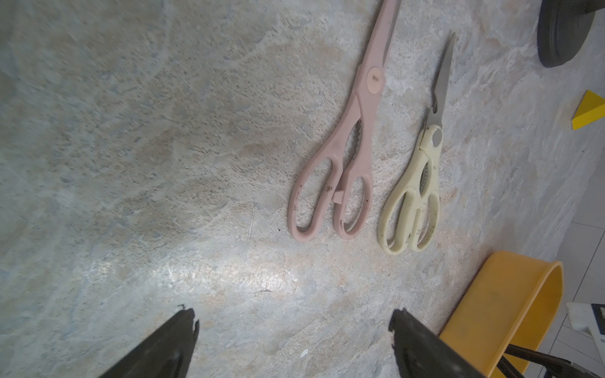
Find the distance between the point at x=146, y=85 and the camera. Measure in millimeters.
105
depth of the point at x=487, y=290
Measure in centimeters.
31.0
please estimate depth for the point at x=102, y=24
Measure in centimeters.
9.4
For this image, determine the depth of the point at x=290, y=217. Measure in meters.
0.152
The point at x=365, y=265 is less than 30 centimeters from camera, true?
Yes.
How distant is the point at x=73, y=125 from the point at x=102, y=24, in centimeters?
4.4
